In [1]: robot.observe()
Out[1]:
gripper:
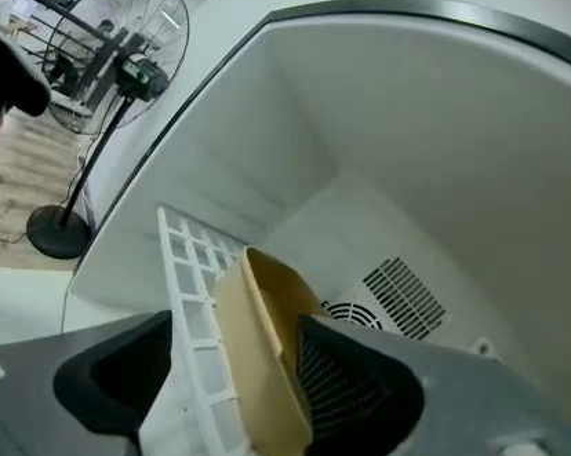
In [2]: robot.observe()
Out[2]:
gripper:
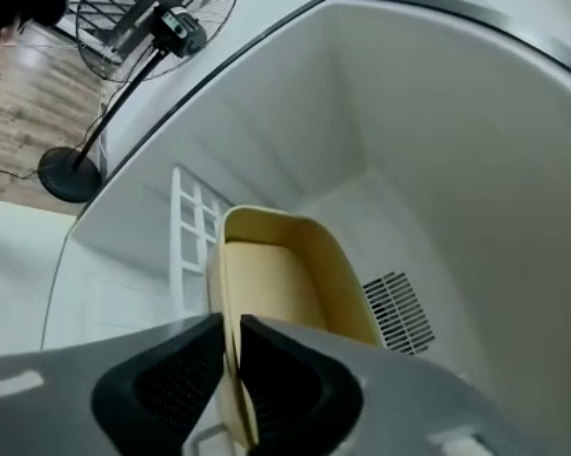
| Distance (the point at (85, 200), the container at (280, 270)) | 130.2 cm. |
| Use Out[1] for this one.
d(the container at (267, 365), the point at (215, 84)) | 21.1 cm. |
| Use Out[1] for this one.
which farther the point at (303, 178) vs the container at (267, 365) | The point at (303, 178). |
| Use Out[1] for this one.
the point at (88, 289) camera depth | 20.3 cm. |
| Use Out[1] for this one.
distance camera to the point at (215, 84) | 14.1 cm. |
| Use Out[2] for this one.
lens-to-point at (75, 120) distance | 90.8 cm. |
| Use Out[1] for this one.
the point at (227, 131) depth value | 17.2 cm. |
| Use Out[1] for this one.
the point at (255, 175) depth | 22.2 cm. |
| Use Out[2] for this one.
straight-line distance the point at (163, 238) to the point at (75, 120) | 168.9 cm. |
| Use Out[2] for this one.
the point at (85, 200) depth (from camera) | 83.2 cm. |
